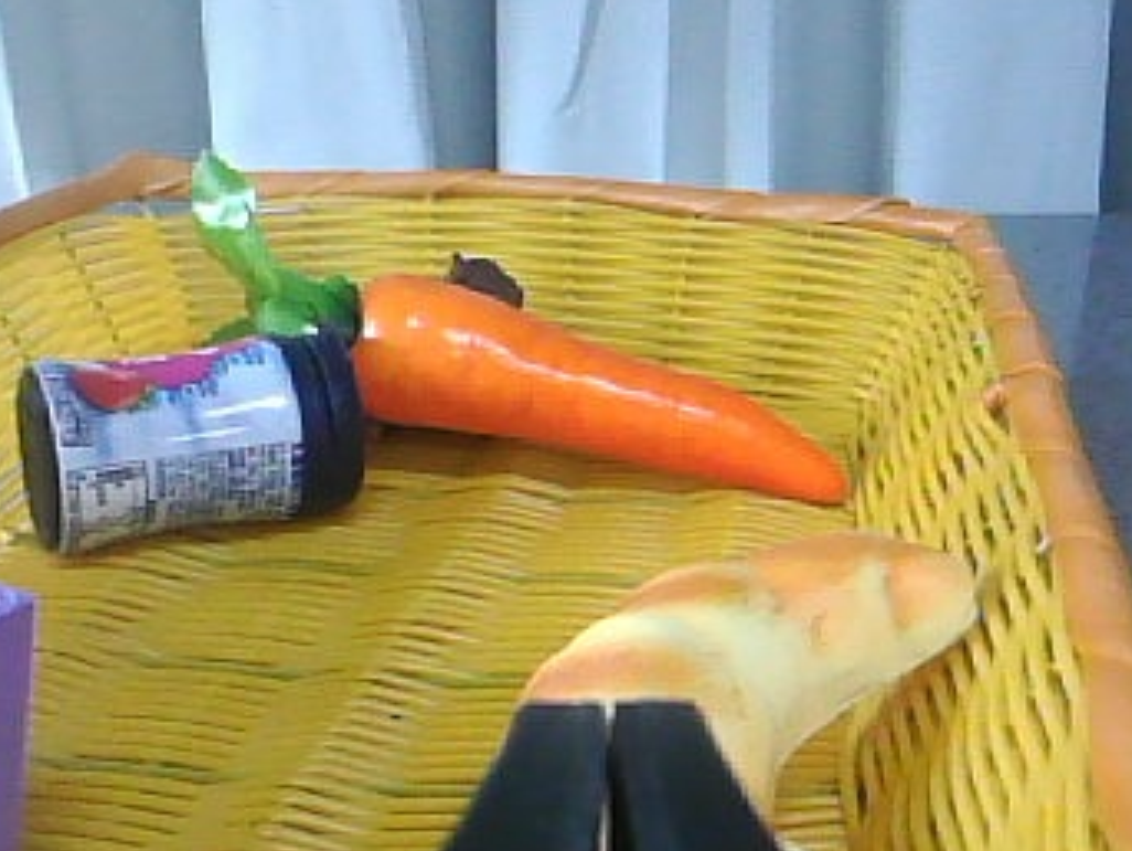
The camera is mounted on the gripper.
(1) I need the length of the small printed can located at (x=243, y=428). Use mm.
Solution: 81
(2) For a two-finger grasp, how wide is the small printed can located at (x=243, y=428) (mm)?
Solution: 42
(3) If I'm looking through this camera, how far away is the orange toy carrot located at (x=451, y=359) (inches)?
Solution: 17.1
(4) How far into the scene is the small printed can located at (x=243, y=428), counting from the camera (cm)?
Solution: 40.1
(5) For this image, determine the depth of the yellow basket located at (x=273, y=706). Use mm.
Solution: 346
